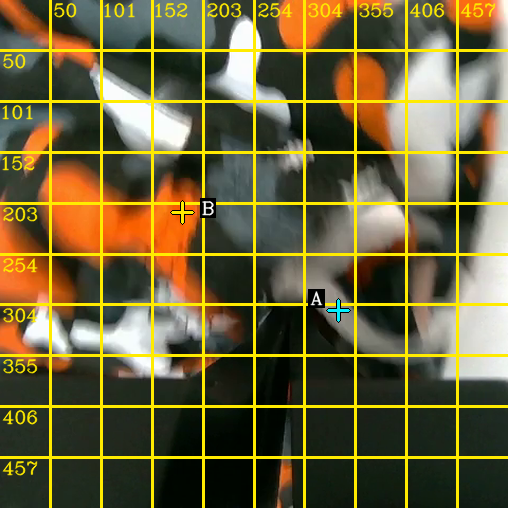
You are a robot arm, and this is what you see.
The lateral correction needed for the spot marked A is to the right.
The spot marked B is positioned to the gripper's left.
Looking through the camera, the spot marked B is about 9.3cm away.
